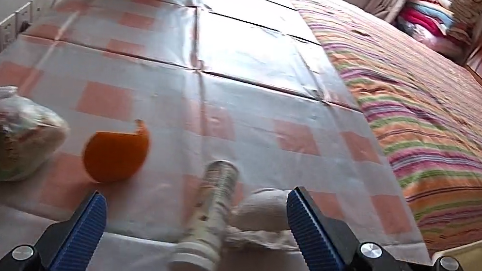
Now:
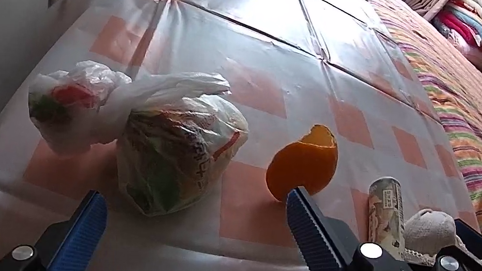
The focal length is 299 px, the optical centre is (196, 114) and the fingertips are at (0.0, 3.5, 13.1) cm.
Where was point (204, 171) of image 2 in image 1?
[11, 149]
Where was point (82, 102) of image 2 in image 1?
out of view
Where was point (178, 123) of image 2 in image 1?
out of view
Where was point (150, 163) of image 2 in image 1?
out of view
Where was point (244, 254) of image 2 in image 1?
[53, 216]
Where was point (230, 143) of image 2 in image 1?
[34, 133]
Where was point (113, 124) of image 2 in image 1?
out of view
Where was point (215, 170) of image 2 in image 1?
[27, 151]
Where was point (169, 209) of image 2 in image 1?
out of view
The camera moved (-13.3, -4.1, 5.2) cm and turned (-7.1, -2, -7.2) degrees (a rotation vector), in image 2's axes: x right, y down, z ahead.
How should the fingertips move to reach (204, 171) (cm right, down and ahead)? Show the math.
Same point in image 1: (11, 149)
Lens distortion: too large to triangulate
Estimated depth ≈ 14.0 cm
Right of the camera = (x - centre x) · depth / focal length = (204 - 196) · 14.0 / 299 = 0.4 cm
Down from the camera = (y - centre y) · depth / focal length = (171 - 114) · 14.0 / 299 = 2.7 cm
Offset = (right, down, depth) - fingertips = (0.4, 2.7, 14.0) - (0.0, 3.5, 13.1) = (0.4, -0.8, 0.9) cm
Between the fingers? maybe
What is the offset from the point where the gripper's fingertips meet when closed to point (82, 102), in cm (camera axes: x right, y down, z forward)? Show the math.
Same point in image 1: out of view, so can't triangulate
Estimated depth ≈ 12.0 cm
Right of the camera ≈ -4.9 cm
Down from the camera ≈ -0.5 cm
Offset = (right, down, depth) - fingertips = (-4.9, -0.5, 12.0) - (0.0, 3.5, 13.1) = (-4.9, -4.0, -1.1) cm
Between the fingers? no
